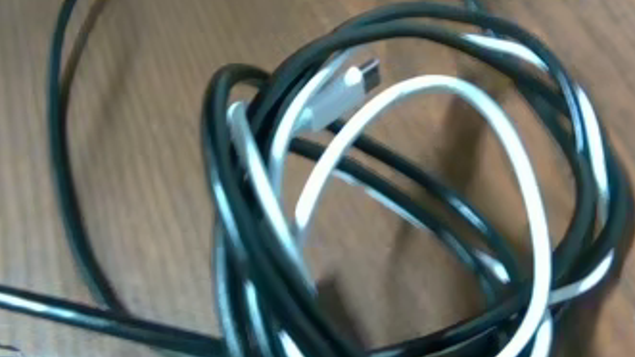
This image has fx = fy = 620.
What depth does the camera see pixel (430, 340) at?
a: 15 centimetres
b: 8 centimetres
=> a
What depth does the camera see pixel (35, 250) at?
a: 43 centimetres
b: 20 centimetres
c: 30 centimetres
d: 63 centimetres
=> b
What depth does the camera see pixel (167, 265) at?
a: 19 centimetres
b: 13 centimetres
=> a
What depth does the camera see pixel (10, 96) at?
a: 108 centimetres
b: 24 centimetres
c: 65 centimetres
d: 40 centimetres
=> b
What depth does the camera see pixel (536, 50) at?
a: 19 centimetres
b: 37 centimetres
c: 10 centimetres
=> a
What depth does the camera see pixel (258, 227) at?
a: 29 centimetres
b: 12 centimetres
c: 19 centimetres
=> b
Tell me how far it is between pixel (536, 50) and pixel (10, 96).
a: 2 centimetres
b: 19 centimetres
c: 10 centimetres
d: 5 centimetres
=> b
